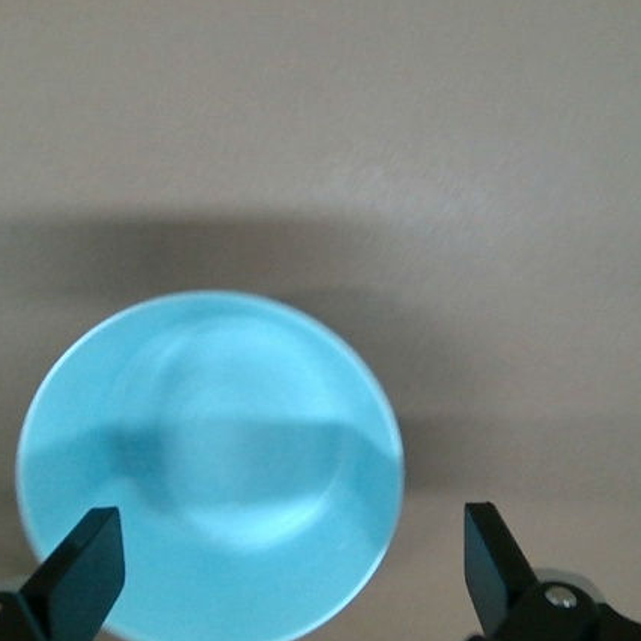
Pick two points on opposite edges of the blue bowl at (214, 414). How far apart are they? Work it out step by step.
Real span ≈ 12.3 cm
Edges: (84, 337), (342, 607)
Span in the image = √((342 - 84)² + (607 - 337)²) = 373 px
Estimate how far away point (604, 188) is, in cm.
22.4
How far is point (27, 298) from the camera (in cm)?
22.0
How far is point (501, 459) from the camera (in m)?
0.234
